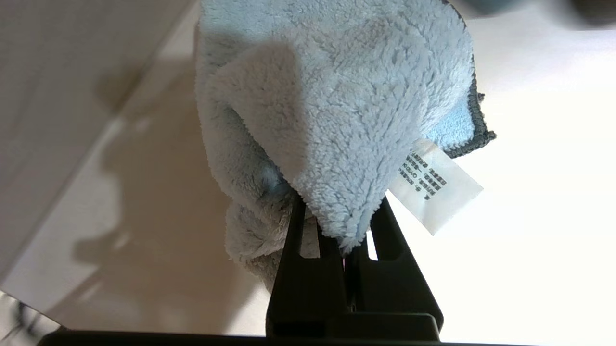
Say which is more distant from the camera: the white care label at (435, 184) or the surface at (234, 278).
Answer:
the surface at (234, 278)
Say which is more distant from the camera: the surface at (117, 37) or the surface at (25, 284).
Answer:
the surface at (25, 284)
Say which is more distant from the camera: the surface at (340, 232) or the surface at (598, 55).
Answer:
the surface at (598, 55)
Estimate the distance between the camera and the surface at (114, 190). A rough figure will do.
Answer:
about 19 cm
